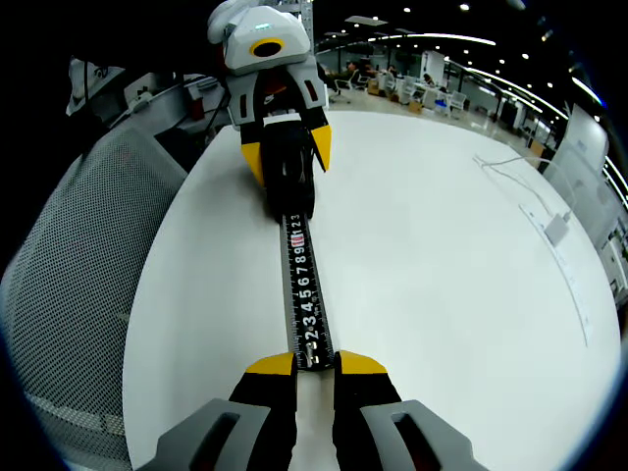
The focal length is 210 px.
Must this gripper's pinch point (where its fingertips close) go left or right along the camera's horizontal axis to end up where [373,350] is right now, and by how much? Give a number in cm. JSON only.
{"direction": "right", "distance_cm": 3.4}

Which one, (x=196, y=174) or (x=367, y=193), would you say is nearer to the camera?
(x=367, y=193)

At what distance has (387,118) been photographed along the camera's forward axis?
1.449ft

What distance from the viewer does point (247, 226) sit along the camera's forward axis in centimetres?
19.9

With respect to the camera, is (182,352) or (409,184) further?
(409,184)

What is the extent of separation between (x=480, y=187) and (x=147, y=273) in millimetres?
473

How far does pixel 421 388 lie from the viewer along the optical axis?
0.346ft

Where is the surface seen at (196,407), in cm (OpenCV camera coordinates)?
(-8.4, 11.1, 9.6)

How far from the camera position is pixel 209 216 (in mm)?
212

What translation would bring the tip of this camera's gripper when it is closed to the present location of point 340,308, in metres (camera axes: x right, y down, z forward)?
(0.014, -0.020, 0.020)

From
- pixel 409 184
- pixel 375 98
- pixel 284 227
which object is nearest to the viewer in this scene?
pixel 284 227

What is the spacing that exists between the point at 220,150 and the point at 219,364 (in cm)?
36.0

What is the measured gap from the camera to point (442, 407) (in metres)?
0.09

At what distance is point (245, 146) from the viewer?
0.607 ft

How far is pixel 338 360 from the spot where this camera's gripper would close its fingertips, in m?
0.03

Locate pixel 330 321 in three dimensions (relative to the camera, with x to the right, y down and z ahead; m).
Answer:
(0.009, 0.050, 0.140)

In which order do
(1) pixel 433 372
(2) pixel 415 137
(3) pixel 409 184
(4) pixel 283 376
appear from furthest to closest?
(2) pixel 415 137 → (3) pixel 409 184 → (1) pixel 433 372 → (4) pixel 283 376

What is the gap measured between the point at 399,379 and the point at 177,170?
42.3 cm

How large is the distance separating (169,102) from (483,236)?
151.0cm

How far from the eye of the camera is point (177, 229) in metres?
0.20

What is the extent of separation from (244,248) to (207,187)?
0.14 metres

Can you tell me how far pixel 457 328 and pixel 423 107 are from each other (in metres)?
4.28

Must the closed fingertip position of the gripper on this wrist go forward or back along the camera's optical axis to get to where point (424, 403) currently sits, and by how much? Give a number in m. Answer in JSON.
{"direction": "back", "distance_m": 0.028}

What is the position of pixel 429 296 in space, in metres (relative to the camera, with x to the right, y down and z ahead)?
(0.091, 0.038, 0.148)

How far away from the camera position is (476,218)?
0.21 meters

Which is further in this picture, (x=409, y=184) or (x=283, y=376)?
(x=409, y=184)

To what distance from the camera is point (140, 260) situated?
19.7 cm
